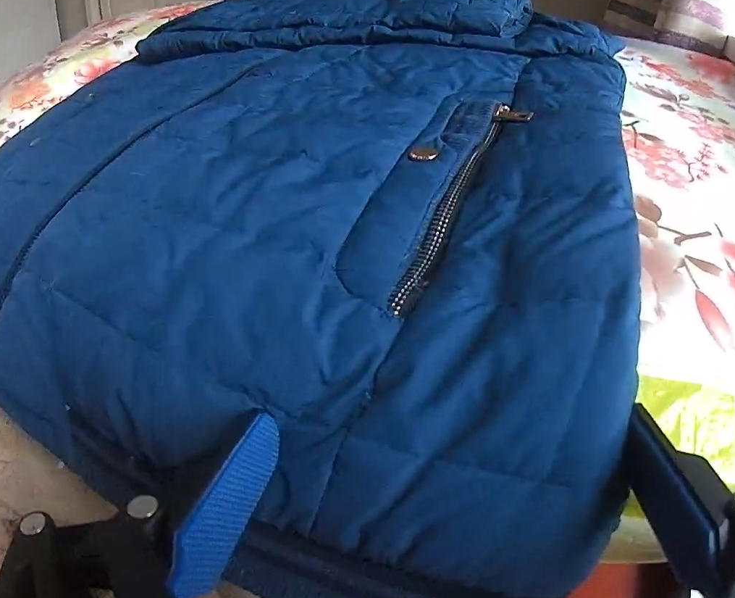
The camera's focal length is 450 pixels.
Is it more than 17 cm from the camera to the spot at pixel <334, 327>?
(1) No
(2) Yes
=> 1
Is it more than 50 cm from the camera to the spot at pixel <276, 141>?
(1) Yes
(2) No
=> 2
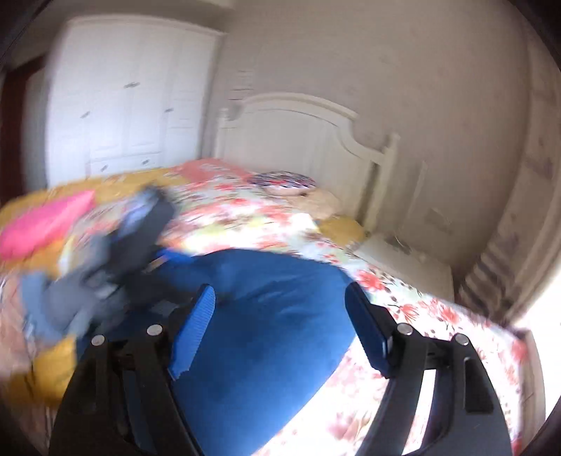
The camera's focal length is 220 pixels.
Is it more than 50 cm from the camera to the spot at pixel <421, 99>?
(1) No
(2) Yes
=> 2
Is it more than 76 cm from the camera to the spot at pixel <299, 194>?
(1) Yes
(2) No
=> 1
